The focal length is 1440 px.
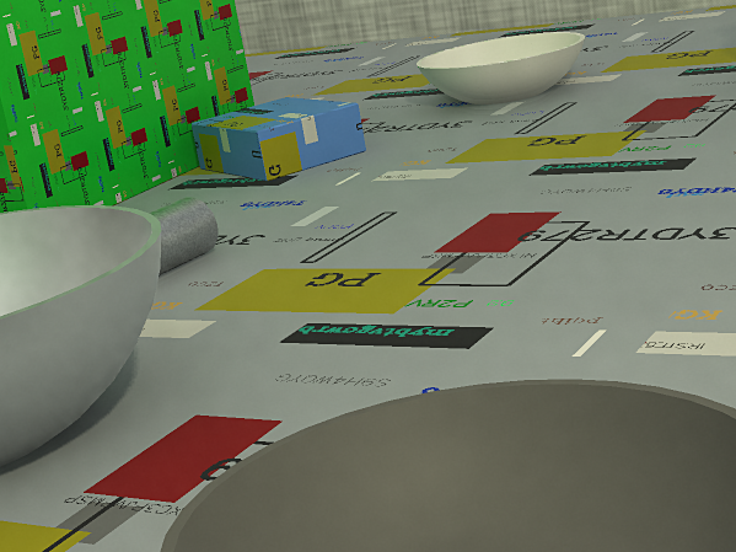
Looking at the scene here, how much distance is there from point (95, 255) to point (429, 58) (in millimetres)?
455

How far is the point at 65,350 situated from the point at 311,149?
40.0 cm

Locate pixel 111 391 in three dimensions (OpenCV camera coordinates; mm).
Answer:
(-88, 40, 495)

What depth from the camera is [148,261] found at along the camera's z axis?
440 mm

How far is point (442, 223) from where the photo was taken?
2.088 ft

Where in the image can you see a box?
(279, 138)

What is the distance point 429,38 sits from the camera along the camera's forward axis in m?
1.233

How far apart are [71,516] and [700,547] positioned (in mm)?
180

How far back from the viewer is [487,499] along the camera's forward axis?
1.114ft

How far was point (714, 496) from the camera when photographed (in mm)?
307

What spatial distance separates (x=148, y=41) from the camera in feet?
2.679

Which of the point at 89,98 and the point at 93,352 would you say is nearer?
the point at 93,352

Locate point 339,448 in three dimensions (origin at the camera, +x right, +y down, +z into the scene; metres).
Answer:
(-0.007, 0.041, 0.341)

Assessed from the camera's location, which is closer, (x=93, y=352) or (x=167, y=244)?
(x=93, y=352)

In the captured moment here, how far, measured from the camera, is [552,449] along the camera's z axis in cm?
34.0

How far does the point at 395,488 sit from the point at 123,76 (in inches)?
19.88

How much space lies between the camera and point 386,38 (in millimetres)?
1273
